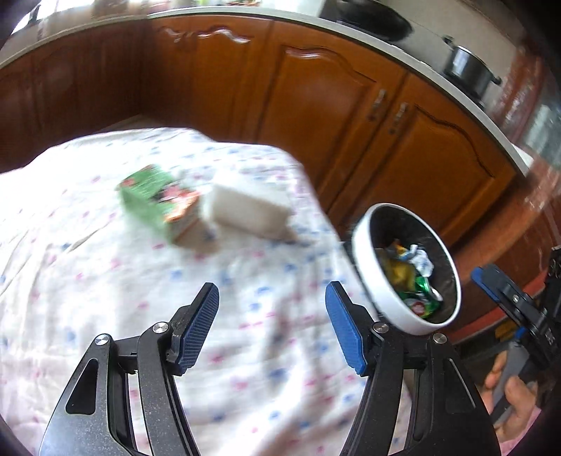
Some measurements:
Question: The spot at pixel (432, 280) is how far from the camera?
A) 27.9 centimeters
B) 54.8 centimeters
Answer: A

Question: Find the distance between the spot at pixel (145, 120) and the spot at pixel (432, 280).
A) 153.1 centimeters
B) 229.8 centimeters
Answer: A

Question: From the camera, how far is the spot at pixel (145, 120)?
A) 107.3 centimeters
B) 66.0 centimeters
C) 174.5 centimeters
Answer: A

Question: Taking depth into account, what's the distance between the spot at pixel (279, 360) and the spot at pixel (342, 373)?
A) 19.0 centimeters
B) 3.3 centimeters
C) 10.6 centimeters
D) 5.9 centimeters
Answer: D

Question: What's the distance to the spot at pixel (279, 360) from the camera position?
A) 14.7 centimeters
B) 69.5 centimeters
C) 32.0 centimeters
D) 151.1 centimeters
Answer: A

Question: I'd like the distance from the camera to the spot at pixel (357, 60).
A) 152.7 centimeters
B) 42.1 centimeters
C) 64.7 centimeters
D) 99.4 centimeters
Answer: B

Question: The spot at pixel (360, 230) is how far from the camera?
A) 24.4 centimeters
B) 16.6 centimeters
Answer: A

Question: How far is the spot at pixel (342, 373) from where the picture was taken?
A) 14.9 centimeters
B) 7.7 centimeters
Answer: A

